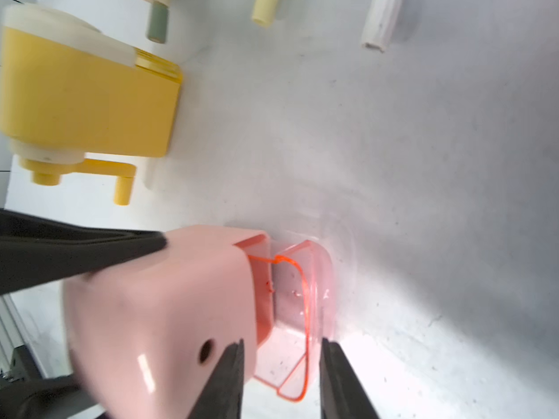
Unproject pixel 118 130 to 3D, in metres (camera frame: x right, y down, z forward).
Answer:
(-0.094, -0.044, 0.173)

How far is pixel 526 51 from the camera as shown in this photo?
99mm

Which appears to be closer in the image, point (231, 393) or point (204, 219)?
point (231, 393)

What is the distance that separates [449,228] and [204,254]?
0.096 metres

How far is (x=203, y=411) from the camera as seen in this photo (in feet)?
0.233

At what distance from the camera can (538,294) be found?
0.104 meters

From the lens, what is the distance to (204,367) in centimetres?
10.6

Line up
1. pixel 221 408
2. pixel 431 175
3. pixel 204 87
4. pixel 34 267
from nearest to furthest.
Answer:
pixel 221 408, pixel 34 267, pixel 431 175, pixel 204 87

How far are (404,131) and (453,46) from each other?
3.4 cm

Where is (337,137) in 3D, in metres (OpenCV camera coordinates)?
(0.027, -0.032, 0.139)

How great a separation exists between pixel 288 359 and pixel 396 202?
0.094 meters

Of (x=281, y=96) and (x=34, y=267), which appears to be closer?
(x=34, y=267)

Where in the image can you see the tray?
(290, 292)

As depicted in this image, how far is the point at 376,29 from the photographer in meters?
0.110

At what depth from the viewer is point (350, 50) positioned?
13.3 centimetres

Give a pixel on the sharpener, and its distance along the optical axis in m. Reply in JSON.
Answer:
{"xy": [163, 315], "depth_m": 0.093}

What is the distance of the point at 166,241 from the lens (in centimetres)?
13.0

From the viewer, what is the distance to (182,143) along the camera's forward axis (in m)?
0.200

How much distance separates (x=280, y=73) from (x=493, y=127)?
99 millimetres
